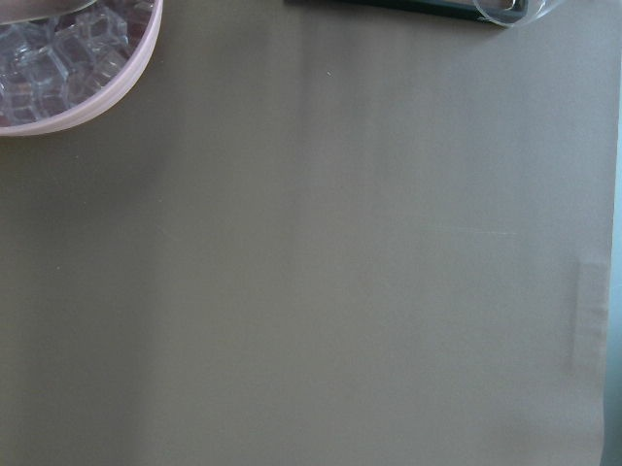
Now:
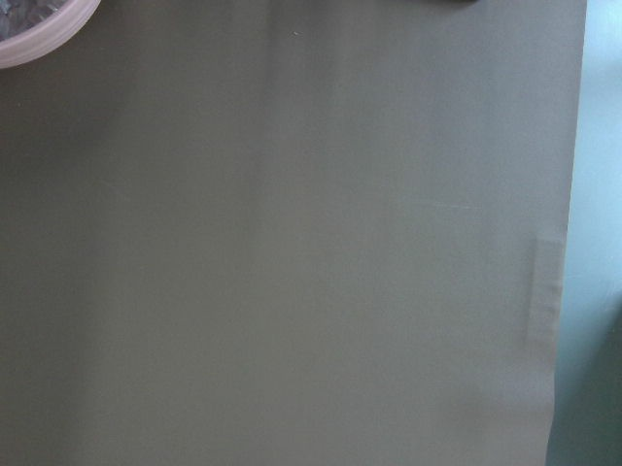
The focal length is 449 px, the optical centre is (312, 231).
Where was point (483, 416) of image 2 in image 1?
[529, 443]
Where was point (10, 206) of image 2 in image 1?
[72, 250]
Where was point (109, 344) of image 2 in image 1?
[163, 375]
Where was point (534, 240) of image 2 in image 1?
[576, 263]
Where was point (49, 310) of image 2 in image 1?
[108, 345]
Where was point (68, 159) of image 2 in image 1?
[122, 204]
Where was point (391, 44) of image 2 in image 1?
[422, 76]
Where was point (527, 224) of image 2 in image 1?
[568, 248]
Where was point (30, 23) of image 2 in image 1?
[88, 89]
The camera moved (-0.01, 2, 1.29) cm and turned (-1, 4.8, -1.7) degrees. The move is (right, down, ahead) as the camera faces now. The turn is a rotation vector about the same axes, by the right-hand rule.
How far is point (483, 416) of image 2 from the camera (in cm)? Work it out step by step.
Match in image 1: (529, 443)
Lens distortion: small
Without the rotation = (529, 443) rotated by (1, -4.8, 1.7) degrees = (477, 432)
Parallax in y = 432 − 416 = 16 px
Pixels from centre = 432 − 231 = 201 px
Depth = (focal length × move down − pixels from centre × move ahead) ÷ parallax = (449 × 2 − 201 × 1.29) ÷ 16 = (898 − 259.29) ÷ 16 = 638.71 ÷ 16 = 39.9 cm
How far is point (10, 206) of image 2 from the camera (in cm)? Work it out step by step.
Match in image 1: (72, 250)
Lens distortion: small
Without the rotation = (72, 250) rotated by (1, -4.8, 1.7) degrees = (21, 235)
Parallax in y = 235 − 206 = 29 px
Pixels from centre = 235 − 231 = 4 px
Depth = (focal length × move down − pixels from centre × move ahead) ÷ parallax = (449 × 2 − 4 × 1.29) ÷ 29 = (898 − 5.16) ÷ 29 = 892.84 ÷ 29 = 30.8 cm
